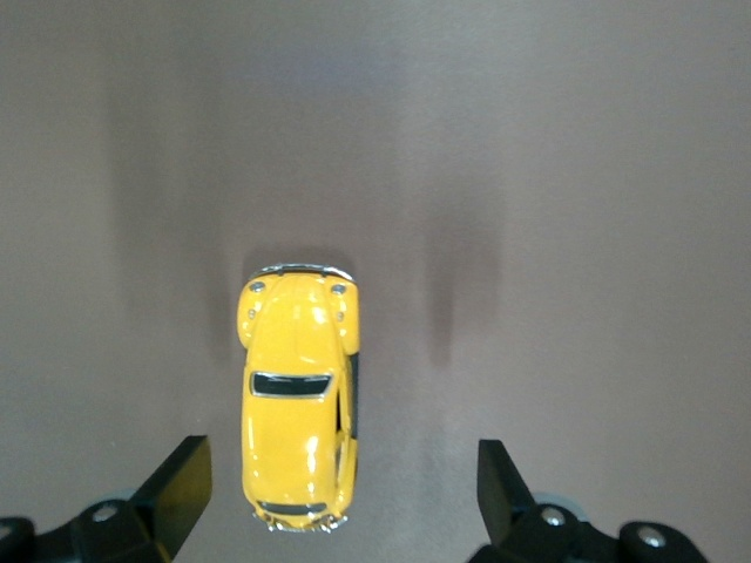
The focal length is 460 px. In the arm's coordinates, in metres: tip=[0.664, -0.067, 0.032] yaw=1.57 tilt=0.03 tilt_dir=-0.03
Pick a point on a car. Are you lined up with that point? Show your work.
Car: at (296, 398)
Going straight down, the gripper lands at: (348, 447)
Gap right in the picture ≈ -0.016 m
Gap up in the picture ≈ 0.022 m
Picture right, in the arm's axes = (cos(yaw), sin(yaw)) = (cos(1.57), sin(1.57)) = (0.001, 1.000)
Picture up, in the arm's axes = (-sin(yaw), cos(yaw)) = (-1.000, 0.001)
Move = gap right · picture right + gap up · picture up = -0.016 · (0.001, 1.000) + 0.022 · (-1.000, 0.001) = (-0.022, -0.016) m
Goal = tip + move = (0.664, -0.067) + (-0.022, -0.016) = (0.642, -0.083) m
Distance to move = √((-0.022)² + (-0.016)²) = 0.027 m
Lined up (within 0.02 m)? 0.027 ≥ 0.02, so no
